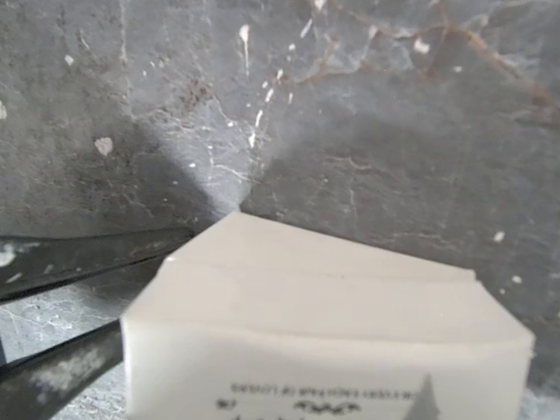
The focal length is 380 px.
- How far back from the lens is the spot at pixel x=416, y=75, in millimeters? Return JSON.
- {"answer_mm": 89}
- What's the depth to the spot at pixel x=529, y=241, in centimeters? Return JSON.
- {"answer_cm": 8.9}
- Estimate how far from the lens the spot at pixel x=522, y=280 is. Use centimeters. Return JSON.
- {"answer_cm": 9.2}
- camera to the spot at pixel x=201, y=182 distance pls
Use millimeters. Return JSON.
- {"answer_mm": 124}
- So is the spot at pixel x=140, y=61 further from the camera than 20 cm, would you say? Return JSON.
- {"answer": false}
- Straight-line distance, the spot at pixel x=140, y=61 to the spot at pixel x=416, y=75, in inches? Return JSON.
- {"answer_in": 3.2}
